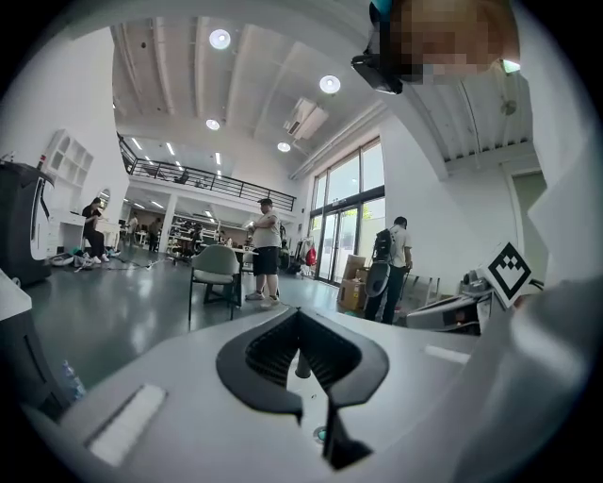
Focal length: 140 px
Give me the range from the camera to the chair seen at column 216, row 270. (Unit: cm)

120.3 centimetres

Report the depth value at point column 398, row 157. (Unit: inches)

99.8 inches

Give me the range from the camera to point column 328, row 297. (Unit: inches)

112.4 inches

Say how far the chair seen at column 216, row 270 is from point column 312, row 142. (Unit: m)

6.344 metres

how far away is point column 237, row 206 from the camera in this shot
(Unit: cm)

562.3 centimetres

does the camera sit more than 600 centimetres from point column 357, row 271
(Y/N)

N

